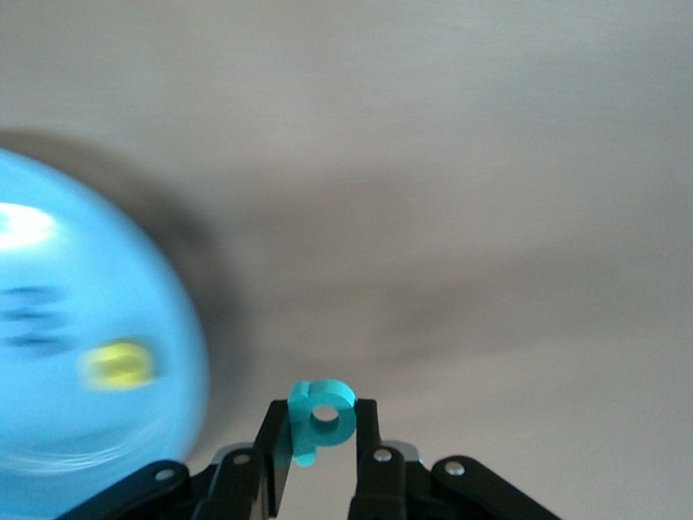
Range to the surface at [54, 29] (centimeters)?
around 17.3 cm
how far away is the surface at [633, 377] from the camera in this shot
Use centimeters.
around 21.8 cm
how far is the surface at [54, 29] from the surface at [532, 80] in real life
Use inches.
around 7.9 in
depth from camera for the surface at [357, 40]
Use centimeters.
around 17.2 cm
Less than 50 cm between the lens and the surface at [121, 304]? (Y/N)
Y
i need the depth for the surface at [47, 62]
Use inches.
around 7.0 in
